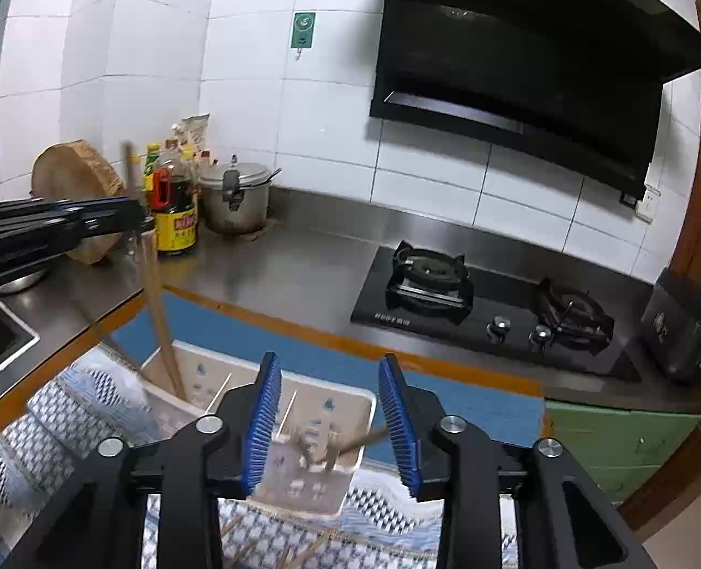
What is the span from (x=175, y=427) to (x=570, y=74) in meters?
1.10

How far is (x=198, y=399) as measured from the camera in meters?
0.29

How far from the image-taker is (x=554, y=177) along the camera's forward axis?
2.787ft

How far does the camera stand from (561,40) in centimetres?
58.9

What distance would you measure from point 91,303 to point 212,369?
47.7cm

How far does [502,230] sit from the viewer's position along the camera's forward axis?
963 mm

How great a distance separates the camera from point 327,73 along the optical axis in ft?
2.83

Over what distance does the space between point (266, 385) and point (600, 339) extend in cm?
90.6

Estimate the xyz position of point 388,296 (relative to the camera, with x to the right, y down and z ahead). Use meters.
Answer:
(0.086, 0.027, 0.760)

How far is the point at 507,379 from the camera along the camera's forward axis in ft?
1.74

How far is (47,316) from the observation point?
0.46 meters

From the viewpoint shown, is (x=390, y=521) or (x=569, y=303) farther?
(x=569, y=303)

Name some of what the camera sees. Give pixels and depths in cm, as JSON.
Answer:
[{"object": "patterned cloth", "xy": [371, 562], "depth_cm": 23.8}]

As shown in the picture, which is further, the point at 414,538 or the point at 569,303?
the point at 569,303

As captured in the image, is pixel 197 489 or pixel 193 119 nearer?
pixel 197 489

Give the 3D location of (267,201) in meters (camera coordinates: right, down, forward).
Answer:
(-0.270, -0.276, 1.062)

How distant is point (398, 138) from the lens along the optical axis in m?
0.92

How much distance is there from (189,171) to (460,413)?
78.2 cm
